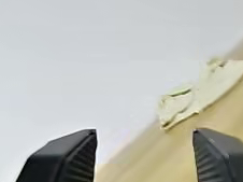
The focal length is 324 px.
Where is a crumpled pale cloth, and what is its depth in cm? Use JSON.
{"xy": [204, 92], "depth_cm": 68.9}
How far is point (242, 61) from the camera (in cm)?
69.9
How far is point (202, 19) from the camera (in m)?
0.781
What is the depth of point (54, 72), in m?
0.657
